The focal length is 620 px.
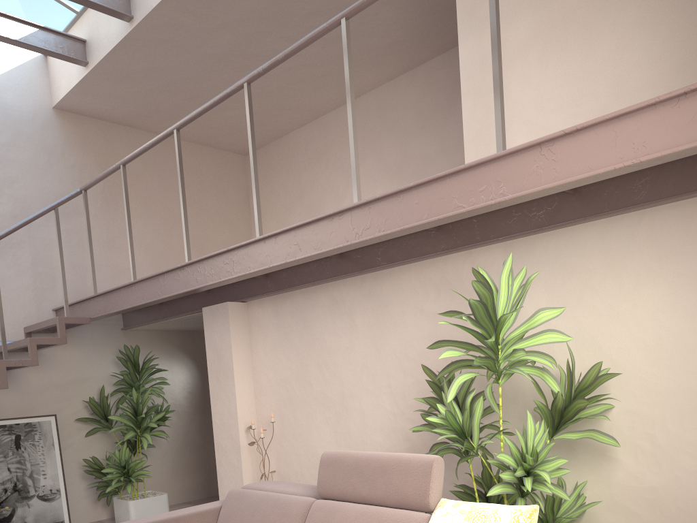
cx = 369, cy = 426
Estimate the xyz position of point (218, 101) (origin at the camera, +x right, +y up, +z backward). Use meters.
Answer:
(-0.97, 2.10, -3.98)

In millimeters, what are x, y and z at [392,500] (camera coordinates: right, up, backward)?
(110, -356, -2952)

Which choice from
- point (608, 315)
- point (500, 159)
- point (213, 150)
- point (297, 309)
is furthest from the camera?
point (213, 150)

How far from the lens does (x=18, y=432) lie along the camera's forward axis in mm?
5939

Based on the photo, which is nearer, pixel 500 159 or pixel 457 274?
pixel 500 159

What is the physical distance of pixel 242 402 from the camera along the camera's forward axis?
5.17 m

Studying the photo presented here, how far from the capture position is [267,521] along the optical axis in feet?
11.4

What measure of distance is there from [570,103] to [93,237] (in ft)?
17.1

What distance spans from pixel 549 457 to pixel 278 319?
272 cm

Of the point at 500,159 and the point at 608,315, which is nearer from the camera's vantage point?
the point at 500,159

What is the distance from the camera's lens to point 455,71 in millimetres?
5647

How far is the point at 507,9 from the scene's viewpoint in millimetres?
3395

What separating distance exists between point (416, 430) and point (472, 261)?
1.07 meters

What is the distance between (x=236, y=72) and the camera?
5796 millimetres

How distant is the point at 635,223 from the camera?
9.69ft

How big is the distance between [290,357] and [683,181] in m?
2.96

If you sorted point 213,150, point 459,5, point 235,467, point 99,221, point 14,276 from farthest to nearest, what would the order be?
point 213,150, point 99,221, point 14,276, point 235,467, point 459,5

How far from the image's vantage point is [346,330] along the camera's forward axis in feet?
14.4

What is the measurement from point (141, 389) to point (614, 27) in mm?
5357

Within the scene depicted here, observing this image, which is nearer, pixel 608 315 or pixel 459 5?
pixel 608 315

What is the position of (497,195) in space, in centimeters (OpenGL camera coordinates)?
(55, 99, -266)

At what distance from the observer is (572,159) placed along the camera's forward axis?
242 centimetres

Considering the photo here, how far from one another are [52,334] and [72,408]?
78cm
